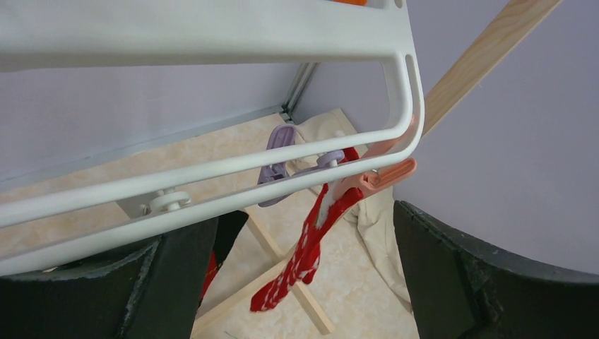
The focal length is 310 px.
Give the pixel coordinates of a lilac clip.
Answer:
(283, 135)

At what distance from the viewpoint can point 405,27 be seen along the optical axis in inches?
6.03

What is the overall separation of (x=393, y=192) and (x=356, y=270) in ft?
0.697

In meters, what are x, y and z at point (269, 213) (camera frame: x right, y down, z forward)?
(-0.071, 0.089, 0.621)

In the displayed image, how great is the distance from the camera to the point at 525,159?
0.511 meters

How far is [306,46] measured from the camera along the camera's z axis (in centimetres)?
11.6

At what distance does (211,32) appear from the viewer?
9.5 cm

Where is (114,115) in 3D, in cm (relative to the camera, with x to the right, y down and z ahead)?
(-33.2, -9.5, 52.9)

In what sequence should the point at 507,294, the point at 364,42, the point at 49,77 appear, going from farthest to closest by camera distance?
the point at 49,77, the point at 364,42, the point at 507,294

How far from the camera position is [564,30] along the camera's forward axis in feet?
1.396

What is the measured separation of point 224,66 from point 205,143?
0.166 metres

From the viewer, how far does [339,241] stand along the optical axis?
2.117 feet

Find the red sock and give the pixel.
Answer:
(304, 254)

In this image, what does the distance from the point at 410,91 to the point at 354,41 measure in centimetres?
4.1

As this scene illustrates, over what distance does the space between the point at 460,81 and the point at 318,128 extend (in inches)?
19.11

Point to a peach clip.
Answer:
[382,177]

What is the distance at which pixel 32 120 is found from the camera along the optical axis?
445 millimetres

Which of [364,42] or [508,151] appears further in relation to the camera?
[508,151]

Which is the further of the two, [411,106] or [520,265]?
[411,106]

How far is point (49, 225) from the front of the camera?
0.458 m
